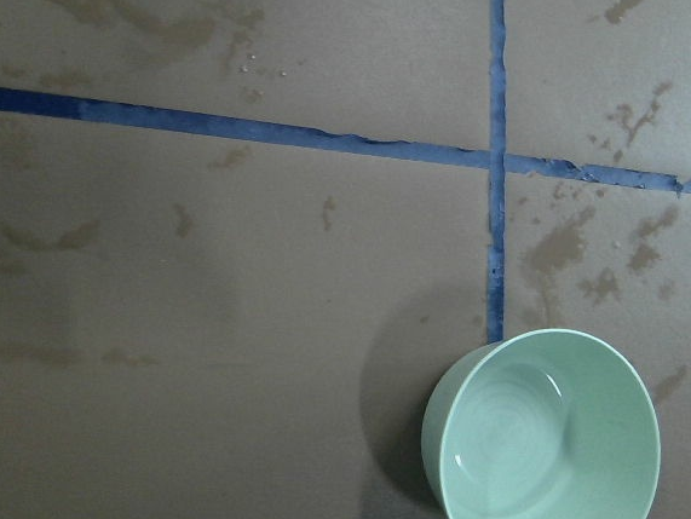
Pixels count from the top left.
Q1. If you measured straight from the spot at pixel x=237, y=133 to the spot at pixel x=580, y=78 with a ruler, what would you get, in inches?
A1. roughly 8 in

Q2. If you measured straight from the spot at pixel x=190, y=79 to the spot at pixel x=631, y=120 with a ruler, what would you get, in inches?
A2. roughly 10 in

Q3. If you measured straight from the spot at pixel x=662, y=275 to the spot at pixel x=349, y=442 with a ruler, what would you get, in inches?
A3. roughly 8 in

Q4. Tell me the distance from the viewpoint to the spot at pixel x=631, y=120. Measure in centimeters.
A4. roughly 34 cm

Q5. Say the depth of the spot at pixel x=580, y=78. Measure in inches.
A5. roughly 13 in

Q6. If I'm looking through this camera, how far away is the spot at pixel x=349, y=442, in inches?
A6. roughly 11 in

